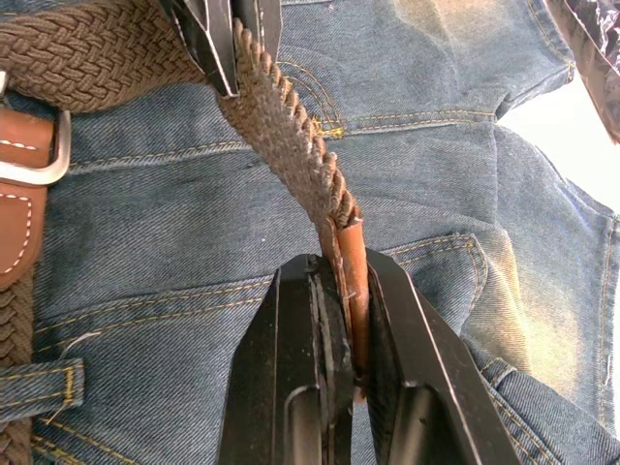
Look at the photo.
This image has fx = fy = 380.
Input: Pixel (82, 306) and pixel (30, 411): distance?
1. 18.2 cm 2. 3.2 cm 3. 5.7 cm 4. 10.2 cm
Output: 2
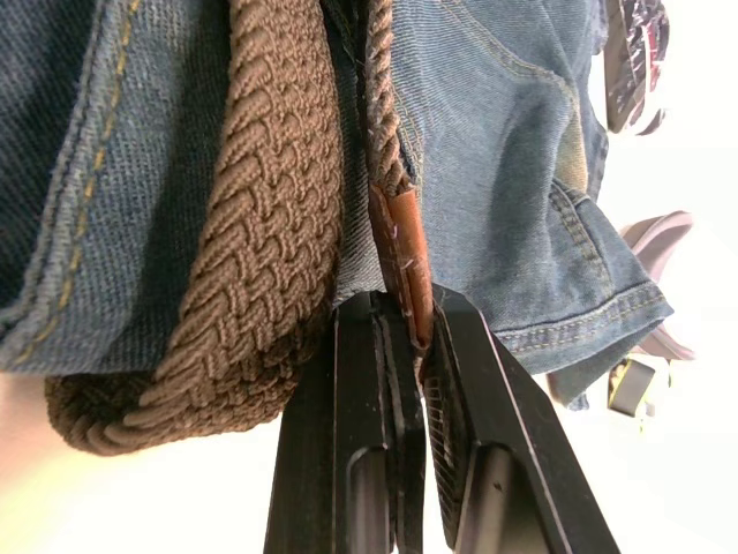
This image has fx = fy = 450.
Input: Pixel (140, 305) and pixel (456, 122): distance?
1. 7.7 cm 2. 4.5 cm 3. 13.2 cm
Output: 3
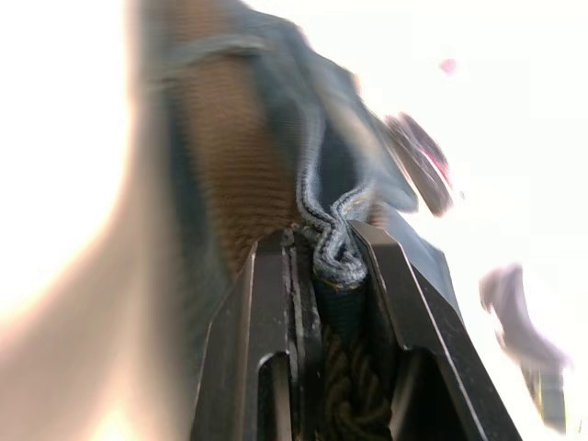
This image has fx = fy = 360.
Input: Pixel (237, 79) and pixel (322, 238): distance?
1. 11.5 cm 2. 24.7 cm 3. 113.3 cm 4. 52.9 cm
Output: 1
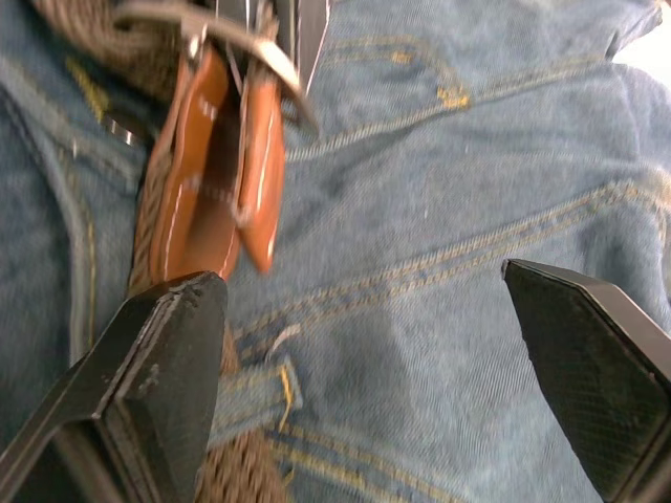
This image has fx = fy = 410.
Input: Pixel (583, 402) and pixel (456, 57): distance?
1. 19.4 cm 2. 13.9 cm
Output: 1
